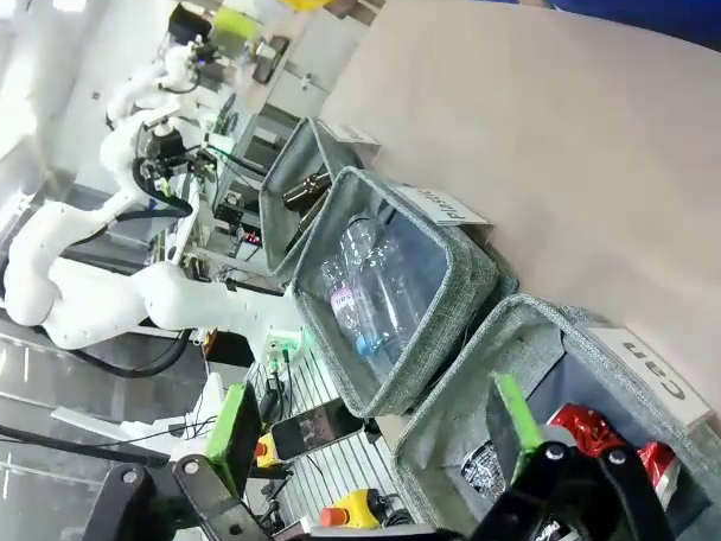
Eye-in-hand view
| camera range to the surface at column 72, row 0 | 2.889 m |
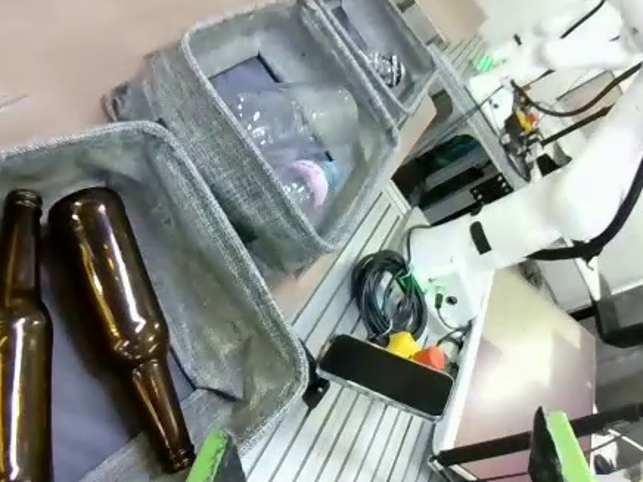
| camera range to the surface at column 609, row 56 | 1.771 m |
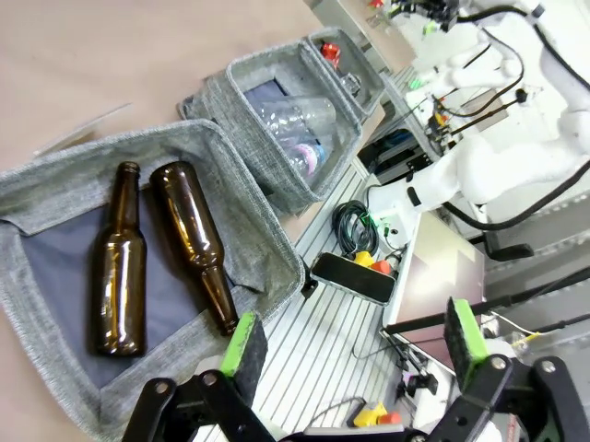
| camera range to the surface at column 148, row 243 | 0.347 m |
